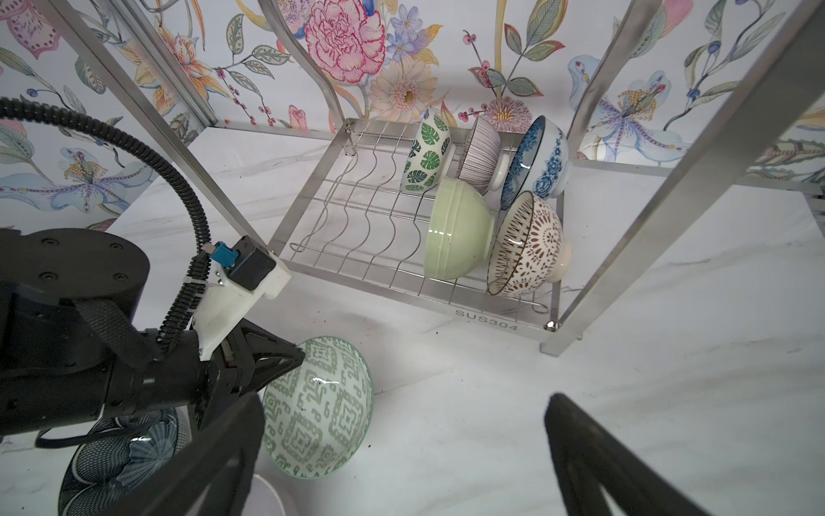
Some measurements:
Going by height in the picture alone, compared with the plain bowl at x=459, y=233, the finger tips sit lower.
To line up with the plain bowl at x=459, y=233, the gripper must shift right.
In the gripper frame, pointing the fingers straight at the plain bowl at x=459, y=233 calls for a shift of 6.2 centimetres to the right and 3.3 centimetres down.
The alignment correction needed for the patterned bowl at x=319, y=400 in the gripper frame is 8.9 centimetres to the left and 20.3 centimetres down.
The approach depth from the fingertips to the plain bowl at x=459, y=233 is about 20.1 centimetres.
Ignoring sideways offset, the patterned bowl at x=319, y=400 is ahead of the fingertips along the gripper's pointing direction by 15.3 centimetres.
